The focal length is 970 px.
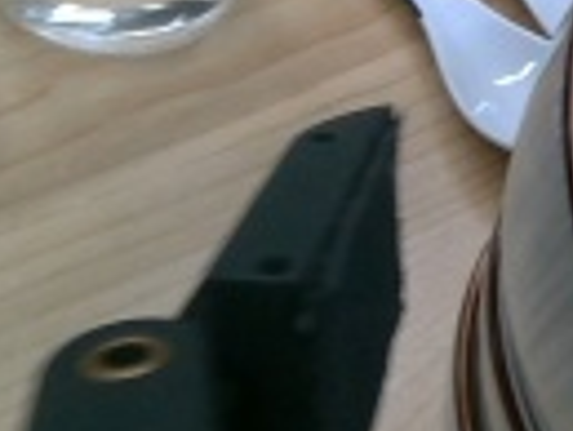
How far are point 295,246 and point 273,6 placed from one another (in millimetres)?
206

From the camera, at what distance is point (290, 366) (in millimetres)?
77

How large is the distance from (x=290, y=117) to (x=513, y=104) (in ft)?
0.19

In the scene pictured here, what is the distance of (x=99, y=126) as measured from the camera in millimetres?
251

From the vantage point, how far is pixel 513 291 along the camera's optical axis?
0.328 ft

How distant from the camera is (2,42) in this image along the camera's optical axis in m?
0.27

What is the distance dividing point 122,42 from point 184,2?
0.73 inches

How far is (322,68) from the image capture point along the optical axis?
0.871 ft

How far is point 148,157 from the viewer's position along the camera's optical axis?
24.7cm

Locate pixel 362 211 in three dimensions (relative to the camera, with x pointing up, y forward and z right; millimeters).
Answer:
(0, 87, 7)

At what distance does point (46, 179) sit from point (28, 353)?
0.04m

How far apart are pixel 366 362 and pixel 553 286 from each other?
0.02 metres

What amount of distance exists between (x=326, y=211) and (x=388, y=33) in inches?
7.81

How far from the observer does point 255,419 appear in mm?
79

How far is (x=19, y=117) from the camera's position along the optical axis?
0.827 ft

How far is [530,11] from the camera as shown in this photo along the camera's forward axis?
268 mm

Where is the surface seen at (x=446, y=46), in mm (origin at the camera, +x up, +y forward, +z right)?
(46, 259, 43)

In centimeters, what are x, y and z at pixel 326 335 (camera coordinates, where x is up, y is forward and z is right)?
(-0.9, 7.6, 0.3)
